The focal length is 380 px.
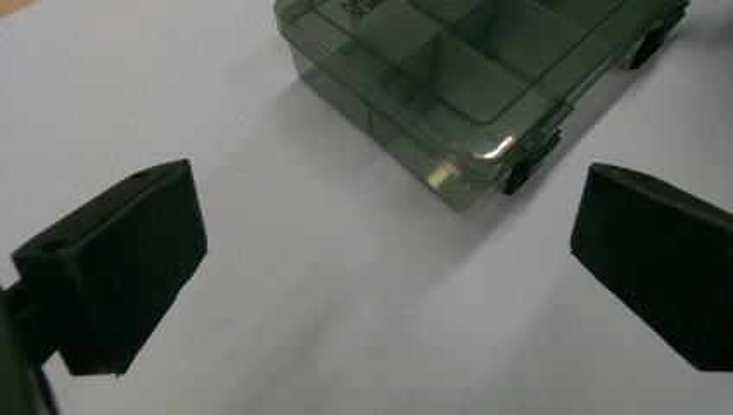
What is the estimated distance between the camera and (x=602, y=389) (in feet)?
0.494

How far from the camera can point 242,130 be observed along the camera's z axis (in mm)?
206

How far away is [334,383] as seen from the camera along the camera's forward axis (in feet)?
0.500

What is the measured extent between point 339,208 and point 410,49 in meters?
0.082

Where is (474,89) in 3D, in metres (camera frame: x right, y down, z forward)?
(0.046, -0.051, 0.160)

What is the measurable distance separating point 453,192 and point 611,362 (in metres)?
0.096

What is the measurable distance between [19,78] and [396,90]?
231 mm

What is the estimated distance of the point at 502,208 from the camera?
0.185 metres

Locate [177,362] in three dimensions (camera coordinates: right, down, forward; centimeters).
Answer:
(-7.9, 6.5, 15.6)

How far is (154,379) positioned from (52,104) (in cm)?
17.3

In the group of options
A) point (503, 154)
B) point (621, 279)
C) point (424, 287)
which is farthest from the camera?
point (424, 287)

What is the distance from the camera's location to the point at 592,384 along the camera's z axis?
15.1 cm

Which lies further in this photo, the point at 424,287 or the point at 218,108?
the point at 218,108

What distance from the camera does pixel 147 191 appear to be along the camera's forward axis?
0.073 metres

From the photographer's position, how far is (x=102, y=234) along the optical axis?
0.202 ft

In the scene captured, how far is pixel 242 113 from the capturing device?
21.1 centimetres

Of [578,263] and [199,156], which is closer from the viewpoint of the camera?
[578,263]

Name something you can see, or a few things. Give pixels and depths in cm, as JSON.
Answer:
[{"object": "latch", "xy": [528, 163], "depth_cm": 16.3}]
